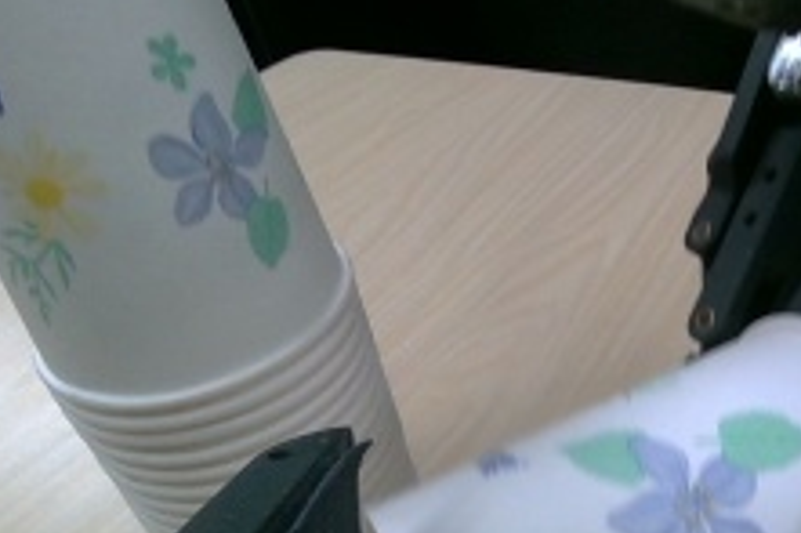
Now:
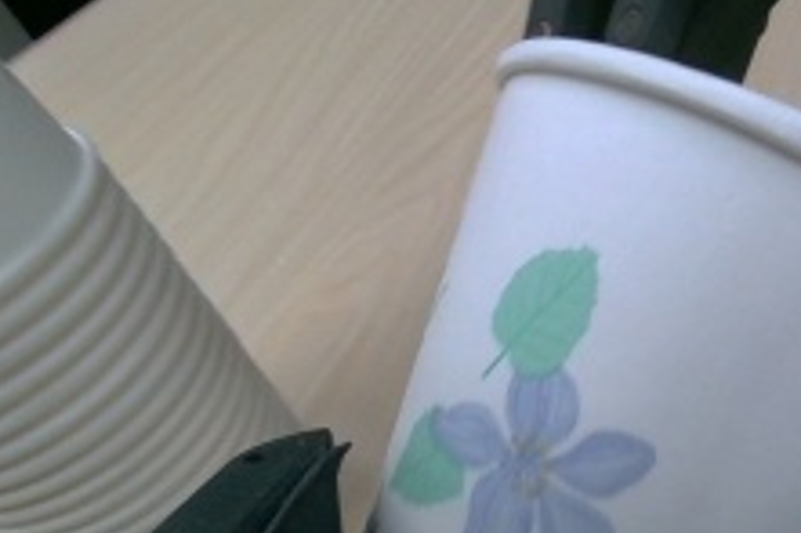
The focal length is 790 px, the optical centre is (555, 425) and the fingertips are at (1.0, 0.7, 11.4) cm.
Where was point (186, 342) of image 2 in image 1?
[375, 419]
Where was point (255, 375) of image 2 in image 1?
[403, 446]
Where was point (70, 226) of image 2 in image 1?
[331, 321]
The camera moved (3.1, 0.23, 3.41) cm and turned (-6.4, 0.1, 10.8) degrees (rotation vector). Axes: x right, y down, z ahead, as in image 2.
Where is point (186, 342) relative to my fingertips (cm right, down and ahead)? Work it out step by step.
Same point in image 1: (375, 419)
Lens distortion: small
Corrected for the turn = (375, 419) rotated by (6.4, -0.1, -10.8) degrees = (366, 365)
Disparity in x = 366 - 186 = 180 px
Pixels from centre = 366 - 555 = -189 px
Depth = (focal length * move right - pixels from centre * move ahead) / disparity = (790 * 3.1 - (-189) * 3.41) / 180 = (2449 - (-644.49)) / 180 = 3093.49 / 180 = 17.2 cm
Right of the camera = (x - centre x) * depth / focal length = (186 - 555) * 17.2 / 790 = -8.0 cm
Down from the camera = (y - centre y) * depth / focal length = (342 - 425) * 17.2 / 790 = -1.8 cm
From the fingertips = (right, down, depth) - fingertips = (-8.0, -1.8, 17.2) - (1.0, 0.7, 11.4) = (-9.0, -2.5, 5.8) cm
Between the fingers? no
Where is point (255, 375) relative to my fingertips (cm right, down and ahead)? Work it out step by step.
Same point in image 1: (403, 446)
Lens distortion: small
Corrected for the turn = (403, 446) rotated by (6.4, -0.1, -10.8) degrees = (400, 386)
Disparity in x = 400 - 255 = 145 px
Pixels from centre = 400 - 555 = -155 px
Depth = (focal length * move right - pixels from centre * move ahead) / disparity = (790 * 3.1 - (-155) * 3.41) / 145 = (2449 - (-528.55)) / 145 = 2977.55 / 145 = 20.5 cm
Right of the camera = (x - centre x) * depth / focal length = (255 - 555) * 20.5 / 790 = -7.8 cm
Down from the camera = (y - centre y) * depth / focal length = (375 - 425) * 20.5 / 790 = -1.3 cm
From the fingertips = (right, down, depth) - fingertips = (-7.8, -1.3, 20.5) - (1.0, 0.7, 11.4) = (-8.8, -2.0, 9.1) cm
Between the fingers? no
